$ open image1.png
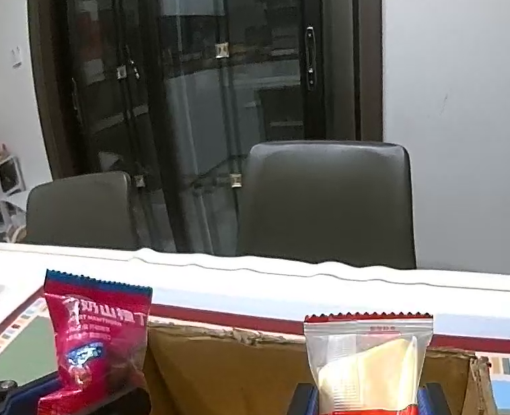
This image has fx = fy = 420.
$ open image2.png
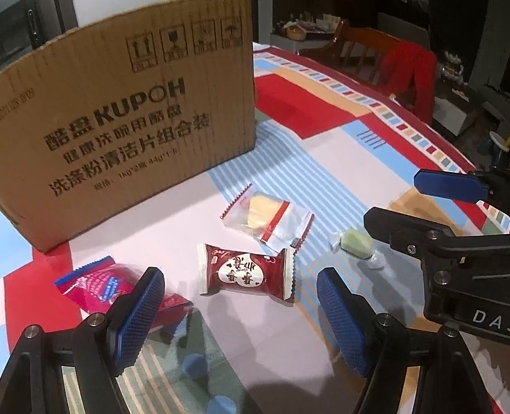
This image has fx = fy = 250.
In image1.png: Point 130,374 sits 17 centimetres from the camera.
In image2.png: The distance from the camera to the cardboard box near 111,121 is 14 centimetres.
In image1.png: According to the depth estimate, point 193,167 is 175 centimetres from the camera.
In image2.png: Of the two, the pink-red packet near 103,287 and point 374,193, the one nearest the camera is the pink-red packet near 103,287.
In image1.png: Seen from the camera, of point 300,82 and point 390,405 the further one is point 300,82.
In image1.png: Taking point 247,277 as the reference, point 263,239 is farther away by 31 centimetres.
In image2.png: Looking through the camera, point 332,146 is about 25 centimetres away.
